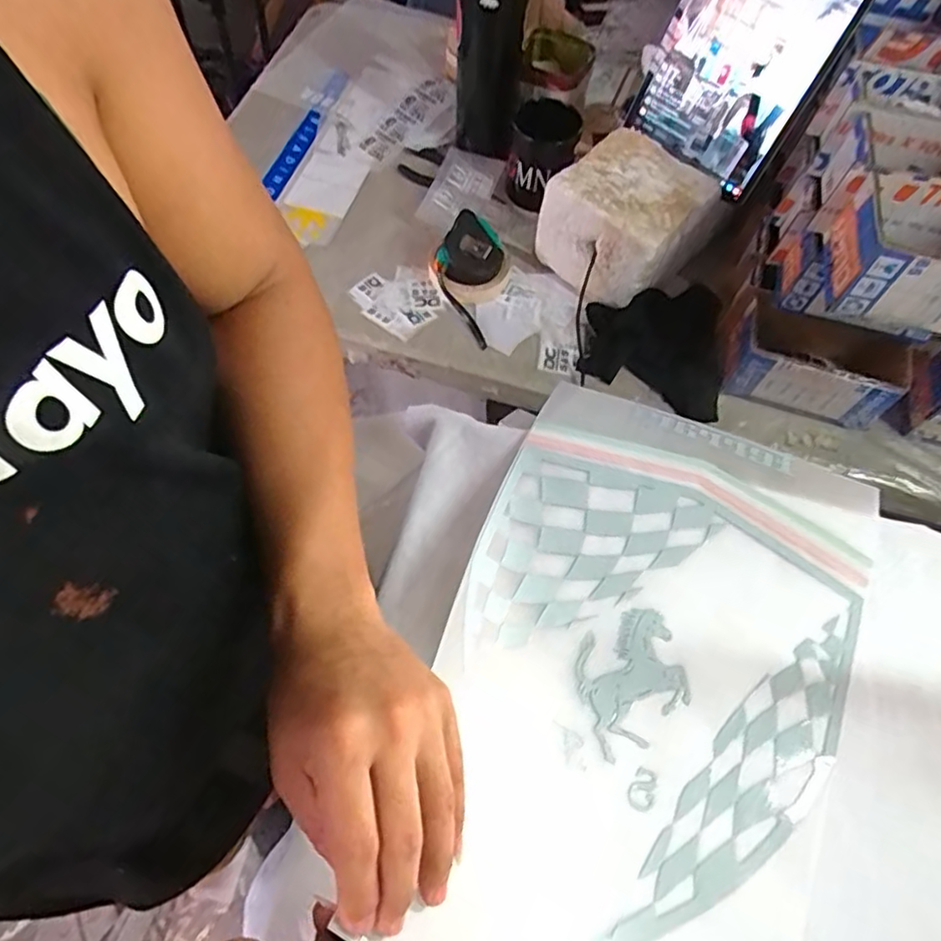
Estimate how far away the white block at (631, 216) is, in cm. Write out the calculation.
Opposite edges: (675, 157), (567, 284)
Physical size ≈ 18.8 cm
Size in the image = sqrt((675 - 567)^2 + (284 - 157)^2) = 167 px
Focal length ≈ 630 px
Distance = focal length * physical size / size in the image = 630 * 18.8 / 167 = 70.9 cm
